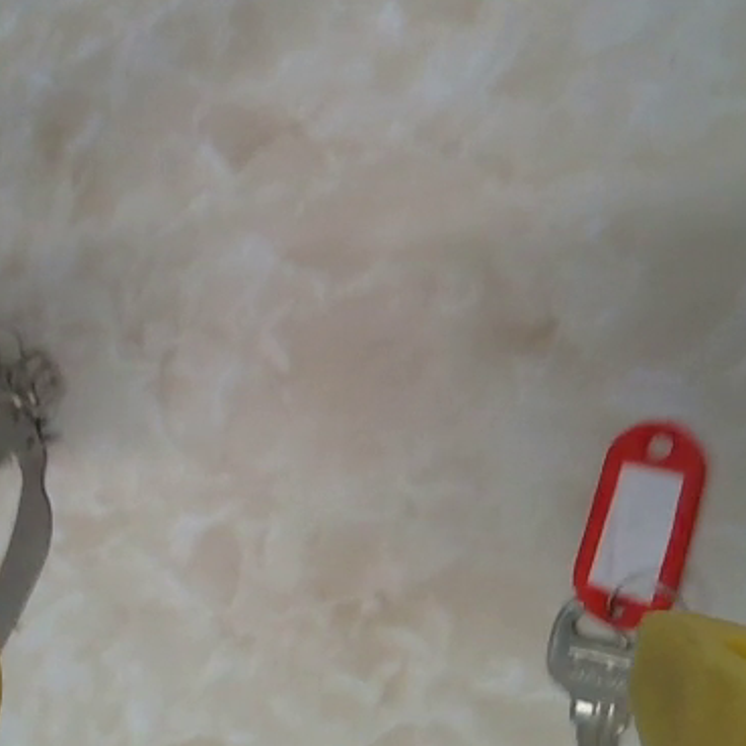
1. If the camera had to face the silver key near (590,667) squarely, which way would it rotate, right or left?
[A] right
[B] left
[A]
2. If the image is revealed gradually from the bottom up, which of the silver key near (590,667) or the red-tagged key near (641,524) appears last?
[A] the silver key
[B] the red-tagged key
[B]
